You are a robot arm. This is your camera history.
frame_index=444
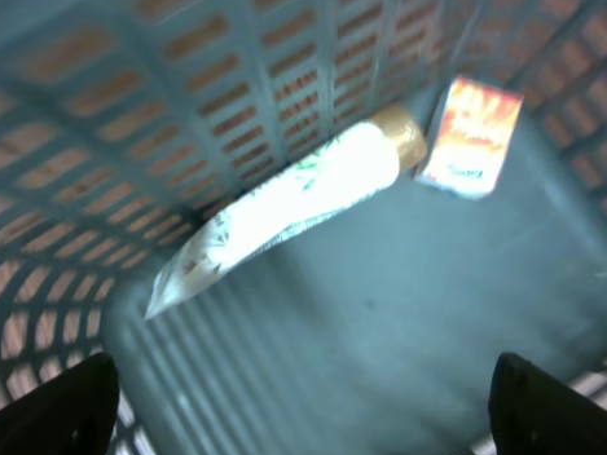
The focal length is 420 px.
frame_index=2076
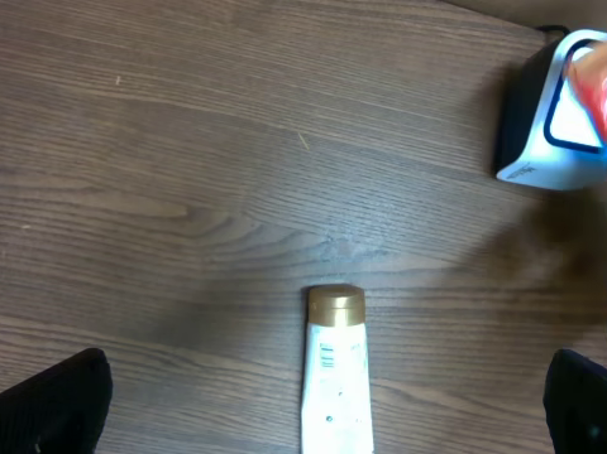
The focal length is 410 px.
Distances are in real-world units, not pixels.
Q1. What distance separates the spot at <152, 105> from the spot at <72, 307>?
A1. The distance is about 19.0 cm.

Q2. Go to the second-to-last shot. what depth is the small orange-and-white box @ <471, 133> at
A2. Close to 29.7 cm.

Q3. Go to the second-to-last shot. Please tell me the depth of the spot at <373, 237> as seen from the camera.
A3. It's roughly 31.9 cm from the lens.

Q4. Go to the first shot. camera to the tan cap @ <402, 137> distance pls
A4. Maybe 28.7 cm.

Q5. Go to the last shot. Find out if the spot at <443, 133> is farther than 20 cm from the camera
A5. Yes

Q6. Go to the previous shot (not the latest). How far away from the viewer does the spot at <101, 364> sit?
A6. The spot at <101, 364> sits about 9.1 cm away.

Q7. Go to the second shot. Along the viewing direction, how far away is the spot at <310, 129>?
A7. I'd estimate 38.6 cm.

